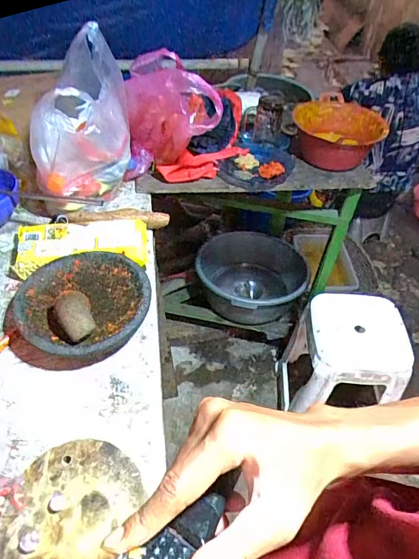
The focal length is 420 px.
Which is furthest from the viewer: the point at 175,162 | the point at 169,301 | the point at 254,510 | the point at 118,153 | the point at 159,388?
the point at 169,301

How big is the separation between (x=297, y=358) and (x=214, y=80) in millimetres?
1252

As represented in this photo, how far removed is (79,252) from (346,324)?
82.8 cm

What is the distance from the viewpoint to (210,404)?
258 mm

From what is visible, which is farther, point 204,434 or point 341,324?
point 341,324

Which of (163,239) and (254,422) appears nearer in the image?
(254,422)

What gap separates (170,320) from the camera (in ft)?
5.51

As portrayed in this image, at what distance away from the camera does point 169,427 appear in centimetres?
147.7

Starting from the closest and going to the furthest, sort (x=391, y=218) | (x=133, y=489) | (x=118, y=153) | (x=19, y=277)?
1. (x=133, y=489)
2. (x=19, y=277)
3. (x=118, y=153)
4. (x=391, y=218)

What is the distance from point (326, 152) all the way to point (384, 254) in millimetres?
1471

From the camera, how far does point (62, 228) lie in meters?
0.79

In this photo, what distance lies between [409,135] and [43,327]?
6.302 feet

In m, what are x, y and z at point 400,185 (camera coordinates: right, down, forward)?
(0.989, -0.485, 2.153)

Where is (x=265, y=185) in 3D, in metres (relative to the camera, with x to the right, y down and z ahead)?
(0.137, -0.230, 1.022)

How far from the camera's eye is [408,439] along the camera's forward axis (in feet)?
0.95

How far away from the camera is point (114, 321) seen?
2.120ft

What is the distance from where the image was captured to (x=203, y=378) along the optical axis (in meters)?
1.64

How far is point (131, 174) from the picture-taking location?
0.98 m

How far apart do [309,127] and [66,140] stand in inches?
28.27

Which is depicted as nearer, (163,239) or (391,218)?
(163,239)

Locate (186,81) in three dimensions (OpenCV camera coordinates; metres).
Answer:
(-0.041, -0.350, 0.734)

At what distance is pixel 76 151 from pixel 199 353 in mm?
1081

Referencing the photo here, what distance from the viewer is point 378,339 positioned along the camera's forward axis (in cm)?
121.6
